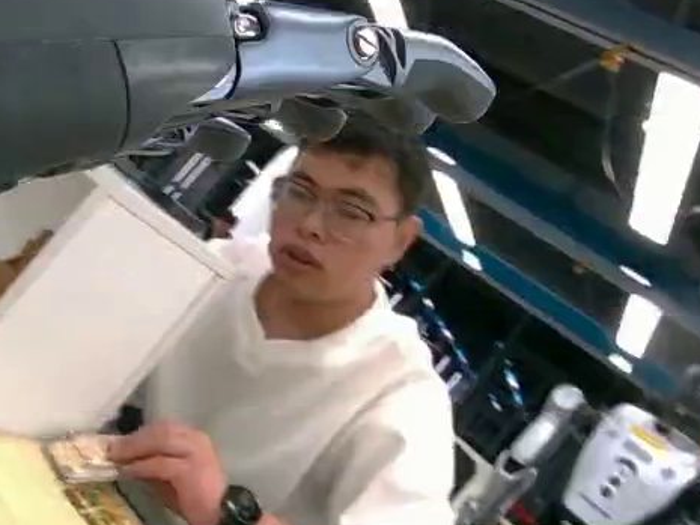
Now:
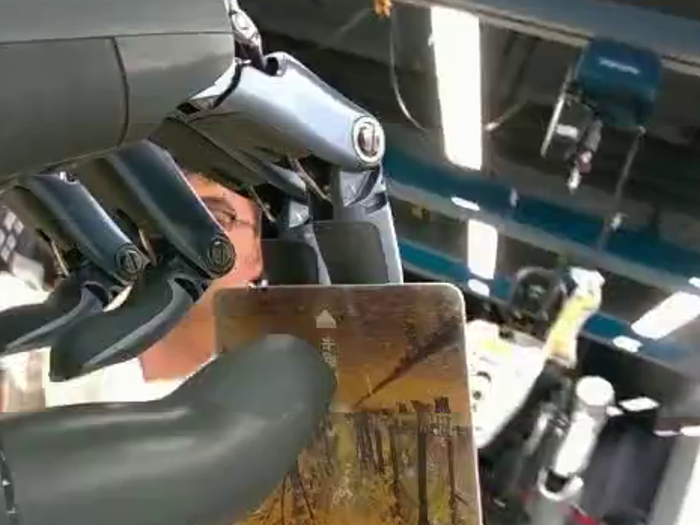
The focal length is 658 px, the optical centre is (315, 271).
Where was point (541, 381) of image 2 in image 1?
[691, 490]
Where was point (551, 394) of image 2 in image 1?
[699, 507]
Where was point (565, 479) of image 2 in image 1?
out of view
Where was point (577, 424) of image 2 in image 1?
out of view
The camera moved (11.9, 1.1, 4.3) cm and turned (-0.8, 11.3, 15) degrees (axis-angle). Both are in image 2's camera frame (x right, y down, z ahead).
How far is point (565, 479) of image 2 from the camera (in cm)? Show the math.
Match in image 1: out of view, so can't triangulate
Estimated depth ~ 182.4 cm
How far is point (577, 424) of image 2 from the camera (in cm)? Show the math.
Match in image 1: out of view, so can't triangulate
Estimated depth ~ 182.2 cm
